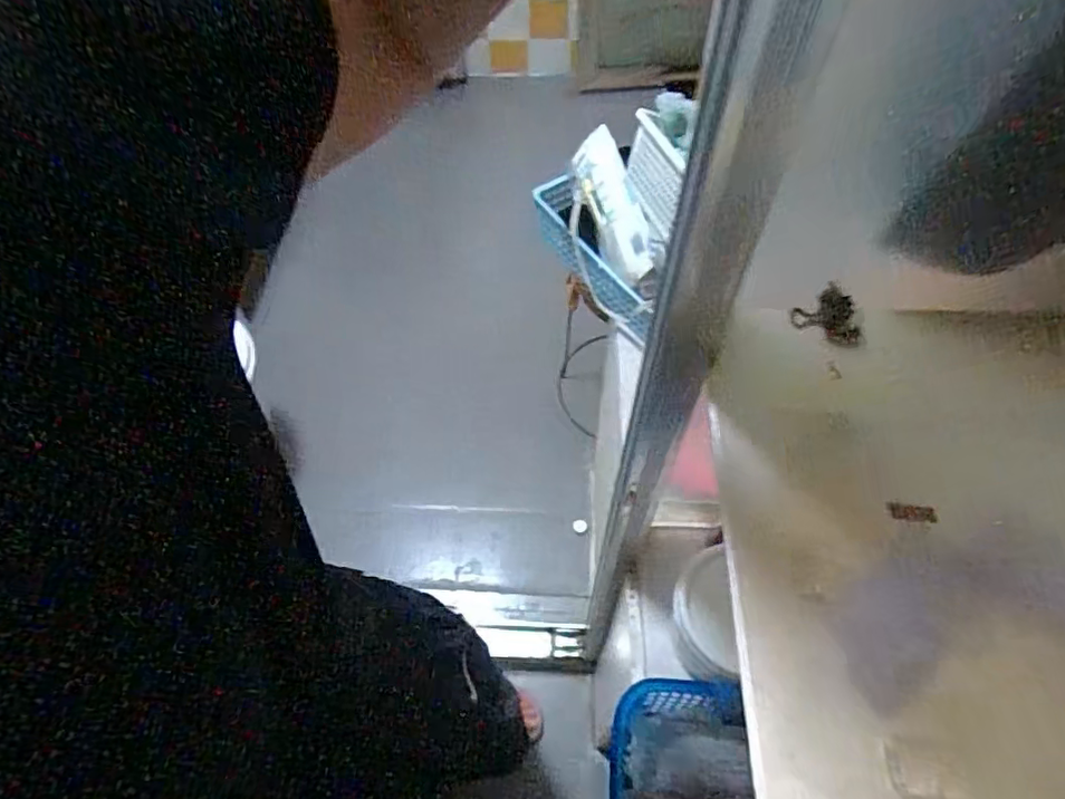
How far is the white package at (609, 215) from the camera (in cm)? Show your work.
Edge pixels: (582, 142), (639, 284)
Real size ≈ 21.8 cm
Size in pixels = √((639 − 582)² + (284 − 142)²) = 153 px
Focal length ≈ 640 px
Distance = focal length × real size / size in pixels = 640 × 21.8 / 153 = 91.2 cm
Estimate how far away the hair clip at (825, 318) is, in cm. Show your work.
Edge pixels: (788, 314), (855, 314)
Real size ≈ 4.3 cm
Size in pixels = 855 − 788 = 67 px
Distance = focal length × real size / size in pixels = 640 × 4.3 / 67 = 41.1 cm
